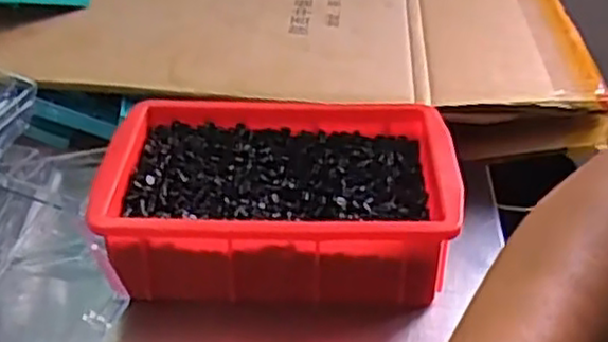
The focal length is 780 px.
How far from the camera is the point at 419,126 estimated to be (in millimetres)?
504

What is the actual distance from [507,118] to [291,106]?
146 mm

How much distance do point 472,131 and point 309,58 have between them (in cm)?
13.4

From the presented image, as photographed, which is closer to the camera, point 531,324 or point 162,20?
point 531,324

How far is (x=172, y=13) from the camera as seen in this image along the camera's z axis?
24.41 inches

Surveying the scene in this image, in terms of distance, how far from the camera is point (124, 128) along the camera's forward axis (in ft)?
1.659

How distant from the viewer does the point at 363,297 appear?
0.438 m

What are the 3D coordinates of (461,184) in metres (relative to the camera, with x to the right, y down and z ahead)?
(0.087, 0.008, 0.432)

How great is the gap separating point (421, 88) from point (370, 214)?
0.131 meters

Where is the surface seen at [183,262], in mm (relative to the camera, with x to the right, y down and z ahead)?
(-66, 50, 425)

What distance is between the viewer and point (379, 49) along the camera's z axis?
0.598 meters

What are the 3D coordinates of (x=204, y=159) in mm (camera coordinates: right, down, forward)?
(-62, -7, 485)

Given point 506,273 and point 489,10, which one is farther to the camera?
point 489,10

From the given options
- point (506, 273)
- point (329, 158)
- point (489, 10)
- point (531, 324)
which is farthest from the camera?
point (489, 10)

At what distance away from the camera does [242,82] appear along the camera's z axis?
0.537m

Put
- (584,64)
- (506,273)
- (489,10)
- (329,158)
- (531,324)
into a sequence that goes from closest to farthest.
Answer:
(531,324) → (506,273) → (329,158) → (584,64) → (489,10)

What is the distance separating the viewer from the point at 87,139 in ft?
1.781

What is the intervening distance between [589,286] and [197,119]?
0.944 feet

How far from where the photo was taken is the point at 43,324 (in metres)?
0.473

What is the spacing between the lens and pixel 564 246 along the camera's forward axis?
32.1cm

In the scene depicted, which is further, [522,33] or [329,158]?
[522,33]

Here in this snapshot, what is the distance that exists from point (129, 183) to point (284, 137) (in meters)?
0.107

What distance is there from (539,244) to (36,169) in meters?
0.342
